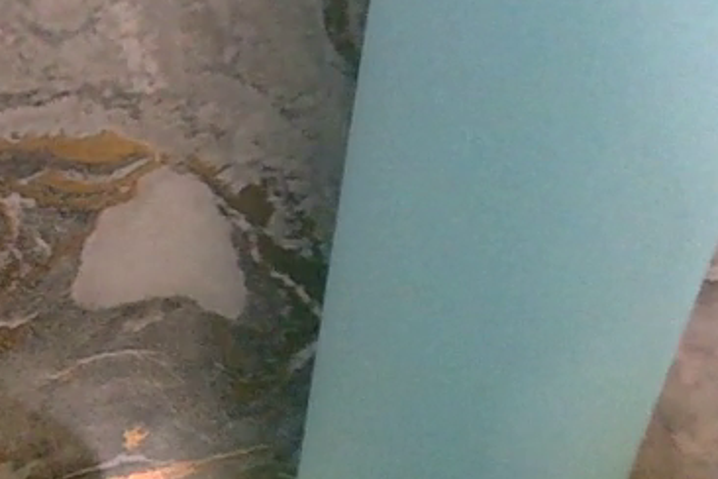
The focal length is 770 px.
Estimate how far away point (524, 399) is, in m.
0.084
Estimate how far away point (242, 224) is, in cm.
9.7
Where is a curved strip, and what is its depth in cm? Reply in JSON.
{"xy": [562, 201], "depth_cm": 7.5}
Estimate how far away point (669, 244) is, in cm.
8.1
